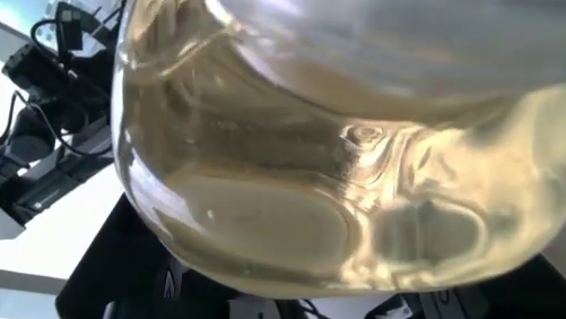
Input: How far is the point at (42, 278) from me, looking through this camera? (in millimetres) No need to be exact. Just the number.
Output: 1759
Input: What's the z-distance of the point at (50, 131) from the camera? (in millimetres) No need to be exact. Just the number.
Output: 549
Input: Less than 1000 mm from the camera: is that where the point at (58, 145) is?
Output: Yes.
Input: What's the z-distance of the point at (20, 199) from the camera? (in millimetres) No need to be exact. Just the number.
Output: 568
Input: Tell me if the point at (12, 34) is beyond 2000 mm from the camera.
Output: Yes.
